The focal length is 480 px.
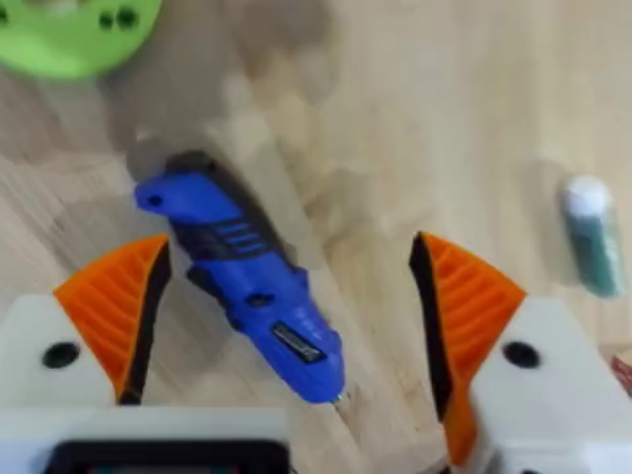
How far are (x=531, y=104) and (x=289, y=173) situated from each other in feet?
0.615

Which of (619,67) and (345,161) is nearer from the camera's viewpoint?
(345,161)

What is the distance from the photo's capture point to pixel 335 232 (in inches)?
12.94

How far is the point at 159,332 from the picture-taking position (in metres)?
0.302

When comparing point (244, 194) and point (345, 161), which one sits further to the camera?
point (345, 161)

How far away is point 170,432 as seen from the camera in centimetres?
10.5

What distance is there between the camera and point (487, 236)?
1.301ft

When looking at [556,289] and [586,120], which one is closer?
[586,120]

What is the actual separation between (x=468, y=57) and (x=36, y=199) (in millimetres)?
268

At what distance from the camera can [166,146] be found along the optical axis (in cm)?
25.3

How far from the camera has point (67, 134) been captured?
0.753 ft

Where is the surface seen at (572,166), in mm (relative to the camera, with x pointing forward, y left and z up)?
(403, -205, 57)

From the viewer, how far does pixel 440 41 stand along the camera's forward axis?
0.297m

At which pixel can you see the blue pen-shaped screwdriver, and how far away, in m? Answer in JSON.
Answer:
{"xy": [241, 290], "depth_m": 0.269}

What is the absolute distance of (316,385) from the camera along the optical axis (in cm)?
32.7

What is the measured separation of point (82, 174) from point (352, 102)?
158 mm

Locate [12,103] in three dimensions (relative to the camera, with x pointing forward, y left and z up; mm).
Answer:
(213, 141, 62)

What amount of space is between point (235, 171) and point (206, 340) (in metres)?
0.119
